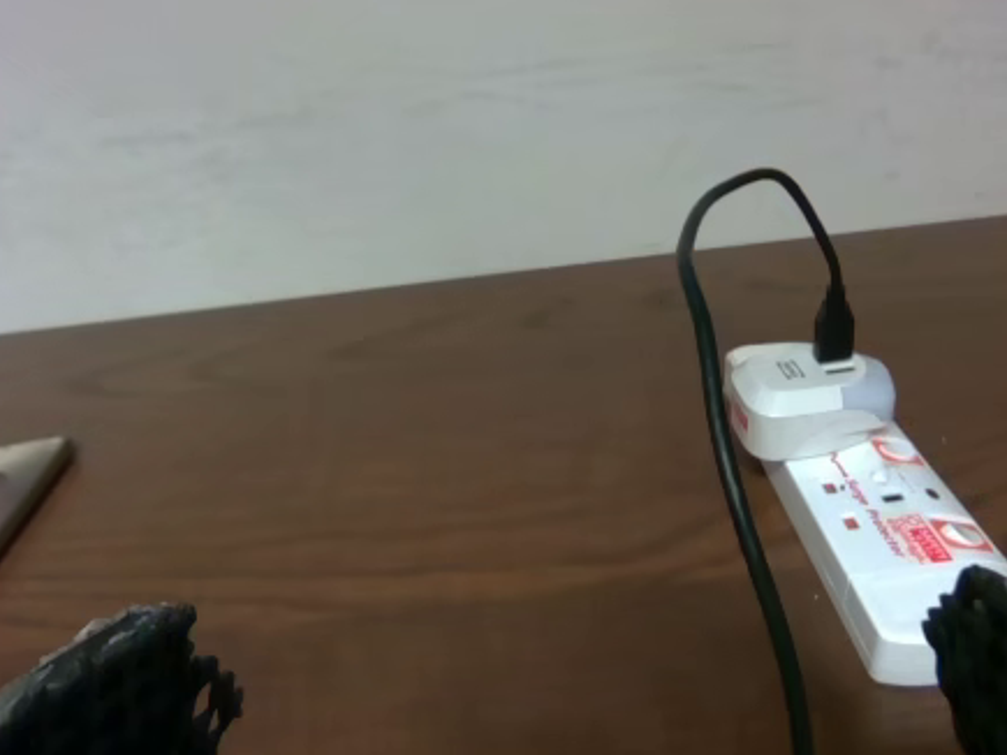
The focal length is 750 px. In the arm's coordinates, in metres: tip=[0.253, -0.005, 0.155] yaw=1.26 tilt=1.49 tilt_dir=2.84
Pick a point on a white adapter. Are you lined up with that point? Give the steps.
White adapter: pixel (804, 397)
Where the gripper would land if it went straight down: below the picture
Gap right in the picture ≈ 0.104 m
Gap up in the picture ≈ 0.219 m
Picture right, in the arm's axes = (cos(yaw), sin(yaw)) = (cos(1.26), sin(1.26)) = (0.306, 0.952)
Picture up, in the arm's axes = (-sin(yaw), cos(yaw)) = (-0.952, 0.306)
Move = gap right * picture right + gap up * picture up = 0.104 * (0.306, 0.952) + 0.219 * (-0.952, 0.306) = (-0.177, 0.166) m
New position = tip + move = (0.253, -0.005) + (-0.177, 0.166) = (0.076, 0.161) m
Length of the move = sqrt((-0.177)^2 + 0.166^2) = 0.243 m
Lined up (within 0.02 m)? 0.243 >= 0.02, so no
